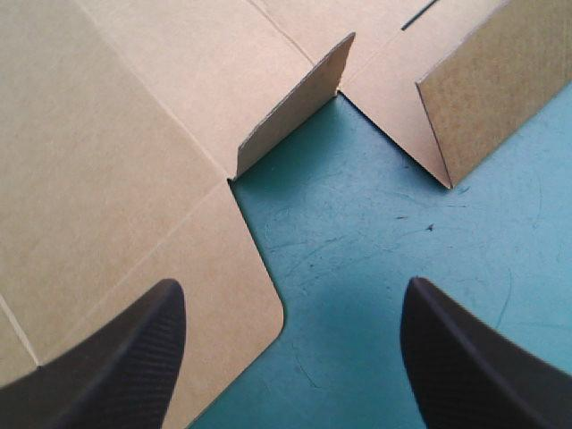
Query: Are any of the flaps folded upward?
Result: Yes, a couple of the flaps are sticking up.
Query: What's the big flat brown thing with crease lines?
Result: It's a piece of cardboard, seemingly an unfolded box.
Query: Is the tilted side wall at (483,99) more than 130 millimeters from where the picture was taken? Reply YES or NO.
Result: YES
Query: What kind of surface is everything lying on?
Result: A scuffed blue-green surface
